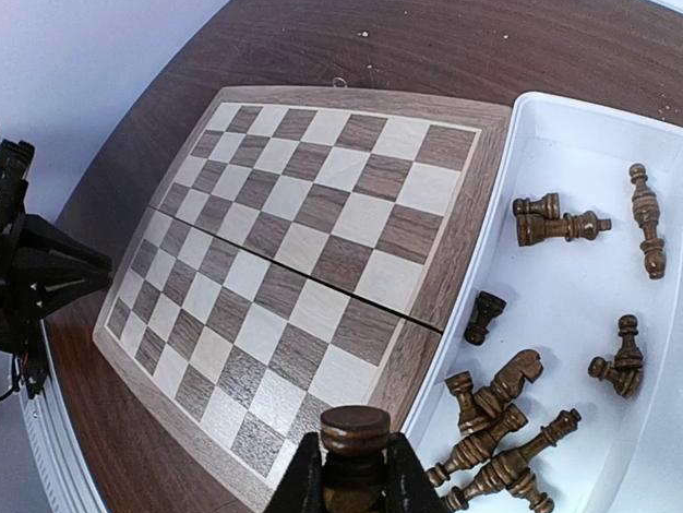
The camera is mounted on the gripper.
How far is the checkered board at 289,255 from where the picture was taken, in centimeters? About 22.9 cm.
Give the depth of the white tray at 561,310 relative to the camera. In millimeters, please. About 171 mm.
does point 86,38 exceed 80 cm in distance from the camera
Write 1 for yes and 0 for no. 0
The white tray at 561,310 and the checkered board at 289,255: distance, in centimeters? About 16.2 cm.
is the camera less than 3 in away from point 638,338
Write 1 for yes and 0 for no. 0
